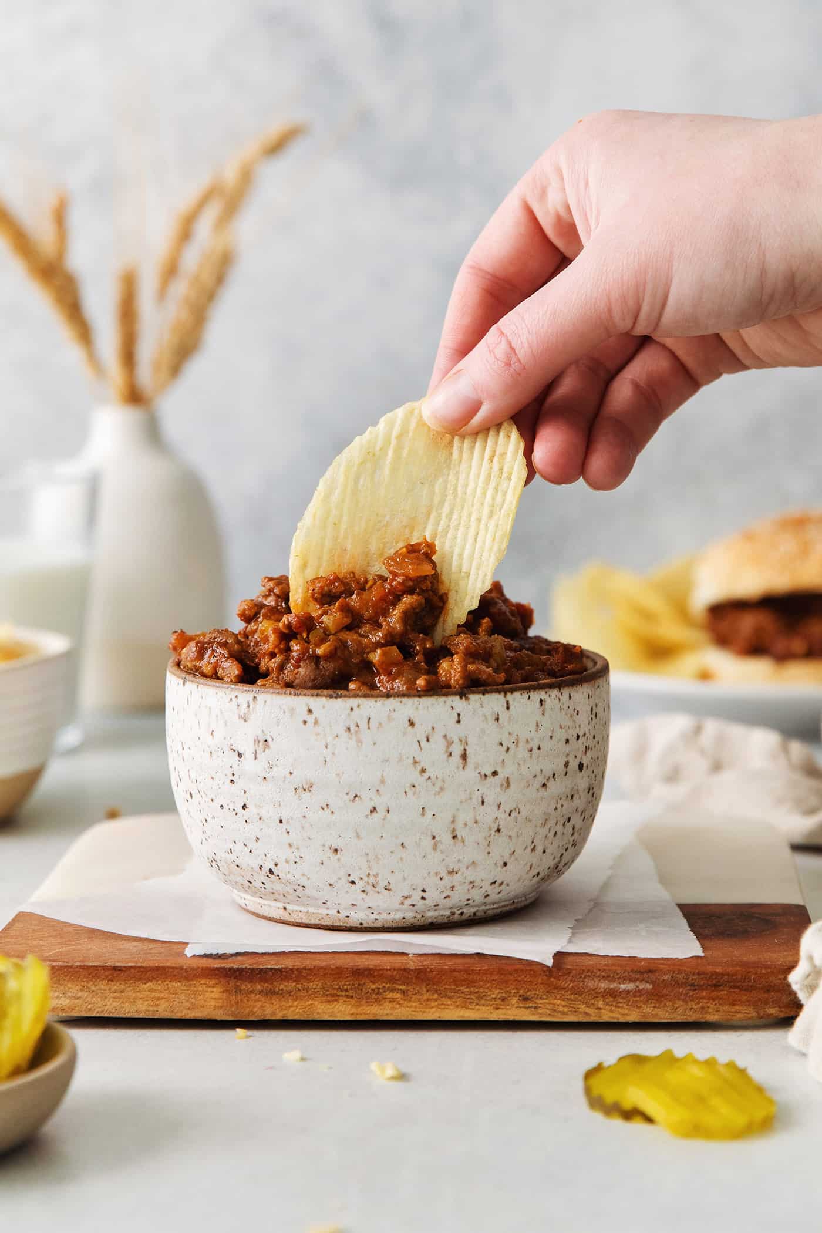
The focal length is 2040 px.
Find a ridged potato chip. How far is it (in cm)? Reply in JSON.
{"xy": [414, 508], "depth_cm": 56.1}
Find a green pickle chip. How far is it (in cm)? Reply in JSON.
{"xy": [681, 1096], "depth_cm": 46.9}
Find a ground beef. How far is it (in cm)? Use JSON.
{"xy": [376, 636], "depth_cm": 53.8}
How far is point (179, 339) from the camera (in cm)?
95.2
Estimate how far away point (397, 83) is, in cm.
118.4
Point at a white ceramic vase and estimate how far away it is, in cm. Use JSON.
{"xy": [144, 559], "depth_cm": 94.1}
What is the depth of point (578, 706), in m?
0.543
